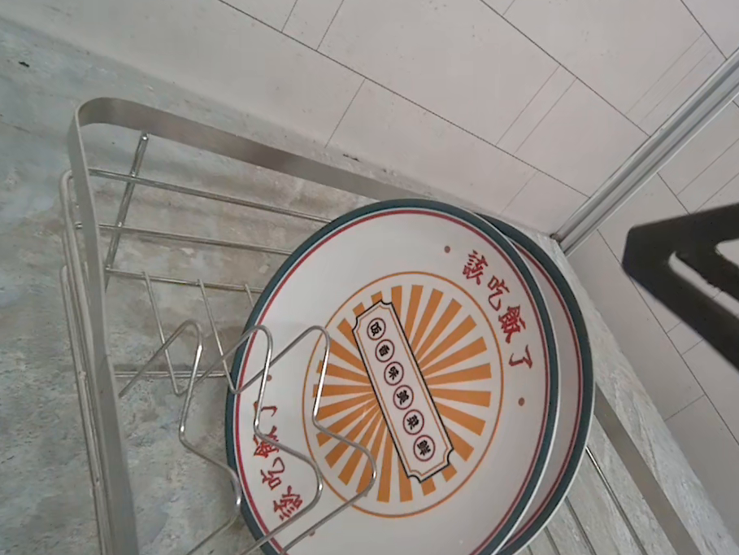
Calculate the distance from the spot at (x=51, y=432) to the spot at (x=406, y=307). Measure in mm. Approximately 169 millimetres.
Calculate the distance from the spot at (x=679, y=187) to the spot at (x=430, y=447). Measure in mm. Approximately 689 millimetres.
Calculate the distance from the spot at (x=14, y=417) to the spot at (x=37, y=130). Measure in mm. Approximately 179 millimetres.
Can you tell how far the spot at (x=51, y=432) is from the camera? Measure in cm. Somewhere near 26.3 centimetres.
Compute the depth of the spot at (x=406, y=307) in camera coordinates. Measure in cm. About 29.3 centimetres.
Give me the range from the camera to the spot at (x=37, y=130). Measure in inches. Somewhere near 14.3 inches.
